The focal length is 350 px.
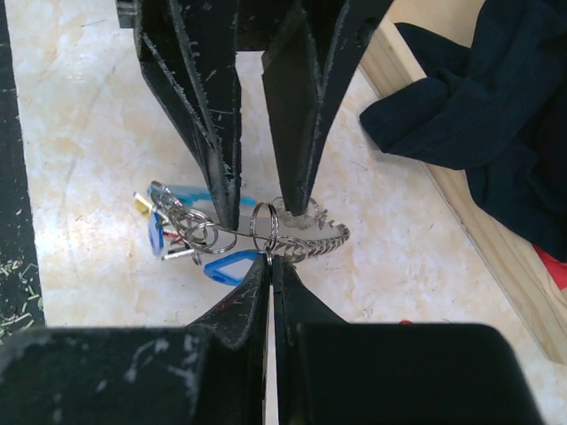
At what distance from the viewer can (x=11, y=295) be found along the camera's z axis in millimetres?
261

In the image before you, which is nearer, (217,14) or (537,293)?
(217,14)

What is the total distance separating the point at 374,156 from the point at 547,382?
33.8 centimetres

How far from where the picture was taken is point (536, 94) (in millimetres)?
300

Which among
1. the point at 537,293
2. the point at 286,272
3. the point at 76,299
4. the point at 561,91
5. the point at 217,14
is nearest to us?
the point at 217,14

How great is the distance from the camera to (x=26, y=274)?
26.2 cm

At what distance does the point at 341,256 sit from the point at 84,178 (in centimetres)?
23.1

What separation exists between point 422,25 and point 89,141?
0.364m

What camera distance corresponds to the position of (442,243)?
0.372m

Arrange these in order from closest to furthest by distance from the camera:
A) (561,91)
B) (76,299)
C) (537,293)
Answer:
(76,299)
(561,91)
(537,293)

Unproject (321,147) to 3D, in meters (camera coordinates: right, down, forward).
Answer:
(0.015, -0.027, 0.138)

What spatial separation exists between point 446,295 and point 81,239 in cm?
35.0

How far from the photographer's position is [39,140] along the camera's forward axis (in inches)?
10.34

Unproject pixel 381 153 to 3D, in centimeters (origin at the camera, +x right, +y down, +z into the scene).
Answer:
(10.1, -6.4, 35.8)

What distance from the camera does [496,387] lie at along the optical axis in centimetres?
3.3

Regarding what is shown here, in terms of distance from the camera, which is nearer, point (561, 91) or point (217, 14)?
point (217, 14)

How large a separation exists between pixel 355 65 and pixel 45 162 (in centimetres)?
25.1

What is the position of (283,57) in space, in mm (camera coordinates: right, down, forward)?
(0, -64, 139)

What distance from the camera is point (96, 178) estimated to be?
0.894 ft

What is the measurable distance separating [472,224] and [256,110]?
0.253 m

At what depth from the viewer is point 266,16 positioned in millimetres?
135

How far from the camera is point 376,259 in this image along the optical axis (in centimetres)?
34.5

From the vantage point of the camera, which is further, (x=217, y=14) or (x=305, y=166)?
(x=305, y=166)
